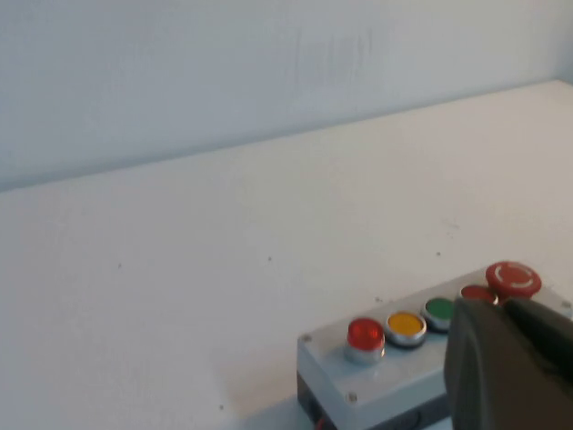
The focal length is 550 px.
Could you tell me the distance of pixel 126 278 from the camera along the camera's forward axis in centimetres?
54.3

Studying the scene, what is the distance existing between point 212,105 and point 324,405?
461 millimetres

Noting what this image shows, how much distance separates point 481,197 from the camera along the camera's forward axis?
64.9 centimetres

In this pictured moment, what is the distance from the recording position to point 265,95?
29.47 inches

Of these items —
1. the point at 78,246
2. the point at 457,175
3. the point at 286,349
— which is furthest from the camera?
the point at 457,175

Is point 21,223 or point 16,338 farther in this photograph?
point 21,223

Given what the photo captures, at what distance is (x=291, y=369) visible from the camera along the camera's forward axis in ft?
1.458

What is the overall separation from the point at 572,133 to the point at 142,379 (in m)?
0.663

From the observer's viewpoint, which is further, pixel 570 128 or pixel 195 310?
pixel 570 128

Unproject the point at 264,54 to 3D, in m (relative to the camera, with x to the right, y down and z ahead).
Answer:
(-0.029, -0.208, 0.717)

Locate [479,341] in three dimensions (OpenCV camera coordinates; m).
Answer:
(0.033, 0.022, 0.095)

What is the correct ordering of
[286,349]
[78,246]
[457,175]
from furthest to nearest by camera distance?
[457,175], [78,246], [286,349]

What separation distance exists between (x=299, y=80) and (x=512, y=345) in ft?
2.283

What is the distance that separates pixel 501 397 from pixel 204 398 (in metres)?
0.375

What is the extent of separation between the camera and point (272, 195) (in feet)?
2.191

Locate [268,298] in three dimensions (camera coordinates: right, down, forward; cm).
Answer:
(-1.7, 7.9, 51.4)

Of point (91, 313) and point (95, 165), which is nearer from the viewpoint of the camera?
point (91, 313)

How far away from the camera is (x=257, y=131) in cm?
77.3

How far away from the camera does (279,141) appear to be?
0.790 meters

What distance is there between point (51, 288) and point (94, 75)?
25.8cm

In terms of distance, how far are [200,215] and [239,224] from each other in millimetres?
51

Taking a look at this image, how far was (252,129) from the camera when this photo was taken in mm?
767

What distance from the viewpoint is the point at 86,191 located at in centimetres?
68.7
